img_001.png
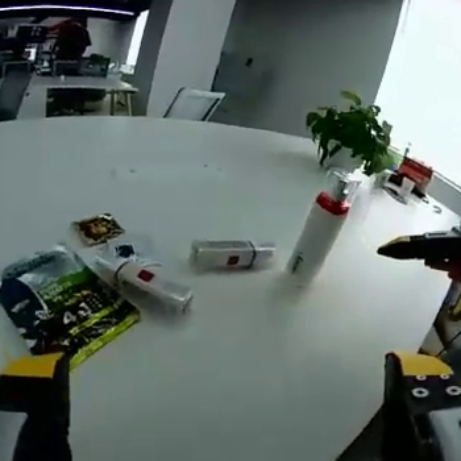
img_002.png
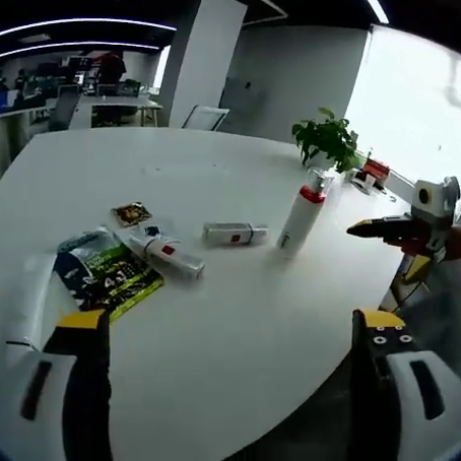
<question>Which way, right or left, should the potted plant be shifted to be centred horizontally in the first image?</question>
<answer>left</answer>
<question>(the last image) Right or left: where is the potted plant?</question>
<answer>right</answer>
